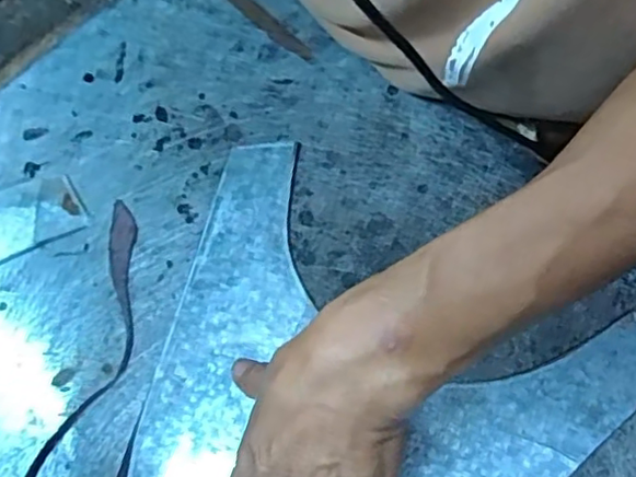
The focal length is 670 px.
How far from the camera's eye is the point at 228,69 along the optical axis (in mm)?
498

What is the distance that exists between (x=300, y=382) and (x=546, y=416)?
15.7 cm

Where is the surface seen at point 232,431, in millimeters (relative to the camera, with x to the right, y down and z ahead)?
(-46, 112, 386)

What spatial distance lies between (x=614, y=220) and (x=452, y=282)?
0.069 m

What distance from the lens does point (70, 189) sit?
0.477m

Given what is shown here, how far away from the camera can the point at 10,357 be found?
1.428 feet

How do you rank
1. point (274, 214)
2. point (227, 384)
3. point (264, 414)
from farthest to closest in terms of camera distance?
point (274, 214) > point (227, 384) > point (264, 414)

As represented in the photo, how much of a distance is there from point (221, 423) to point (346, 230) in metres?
0.140

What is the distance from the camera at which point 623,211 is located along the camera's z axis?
249 mm

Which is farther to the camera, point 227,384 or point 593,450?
point 227,384

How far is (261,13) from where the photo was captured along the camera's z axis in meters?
0.512

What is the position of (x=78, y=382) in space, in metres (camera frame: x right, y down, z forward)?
(-0.138, 0.087, 0.419)

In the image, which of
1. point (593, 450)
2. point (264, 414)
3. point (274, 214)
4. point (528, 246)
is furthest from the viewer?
point (274, 214)

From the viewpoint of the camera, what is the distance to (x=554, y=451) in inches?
13.51

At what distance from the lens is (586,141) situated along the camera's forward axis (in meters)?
0.266

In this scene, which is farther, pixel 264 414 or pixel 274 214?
pixel 274 214

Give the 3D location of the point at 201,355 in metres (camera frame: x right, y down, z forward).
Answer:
(-0.065, 0.071, 0.408)

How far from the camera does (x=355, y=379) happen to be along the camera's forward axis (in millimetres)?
271

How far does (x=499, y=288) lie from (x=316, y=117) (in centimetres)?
24.1

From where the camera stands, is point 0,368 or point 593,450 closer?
point 593,450

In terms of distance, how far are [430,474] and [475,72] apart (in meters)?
0.218

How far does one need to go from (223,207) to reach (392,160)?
0.371 feet

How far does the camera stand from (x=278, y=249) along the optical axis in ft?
1.409
